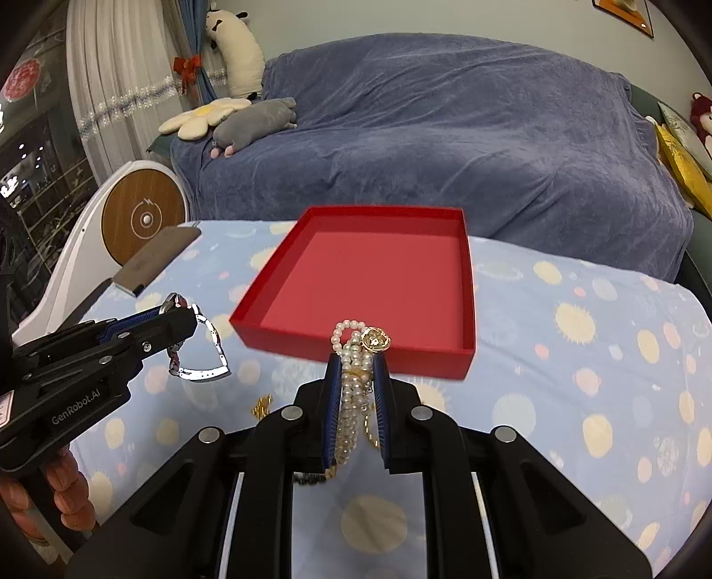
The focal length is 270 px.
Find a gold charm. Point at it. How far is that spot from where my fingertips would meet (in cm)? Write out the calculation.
Where the fingertips would meet: pixel (358, 364), depth ≈ 12.9 cm
Gold charm: pixel (376, 340), depth ≈ 12.7 cm
Ahead = object depth - fingertip depth = 12.7 - 12.9 = -0.2 cm
Right of the fingertips ≈ 0.8 cm
Down from the fingertips ≈ -1.2 cm
Distance = √(ahead² + right² + down²) = √((-0.2)² + 0.8² + (-1.2)²) = 1.5 cm
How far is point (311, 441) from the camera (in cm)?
6.8
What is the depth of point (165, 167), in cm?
92.7
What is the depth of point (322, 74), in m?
1.113
